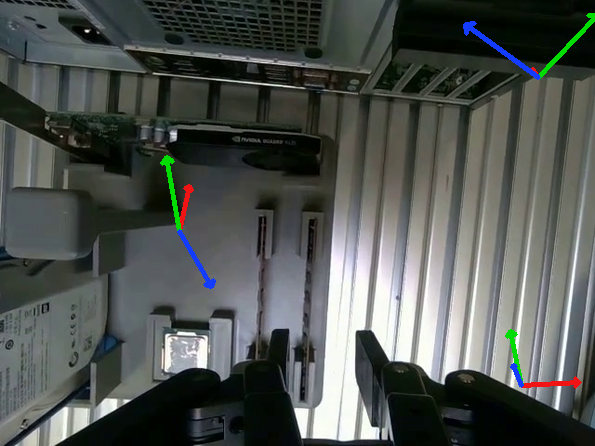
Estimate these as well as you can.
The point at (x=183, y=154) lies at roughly 9.1 inches from the camera.
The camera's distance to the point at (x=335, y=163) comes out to 11.2 inches.
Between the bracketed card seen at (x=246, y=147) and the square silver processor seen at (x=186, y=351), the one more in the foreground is the bracketed card.
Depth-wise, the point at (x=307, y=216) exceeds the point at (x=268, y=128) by 2.3 inches.
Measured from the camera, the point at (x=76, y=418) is 11.8 inches away.
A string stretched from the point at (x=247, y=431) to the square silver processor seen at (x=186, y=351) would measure 8.7 inches.
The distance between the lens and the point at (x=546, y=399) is 11.9 inches.
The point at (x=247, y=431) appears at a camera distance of 3.0 inches.
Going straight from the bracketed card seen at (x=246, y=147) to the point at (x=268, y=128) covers 0.6 inches.
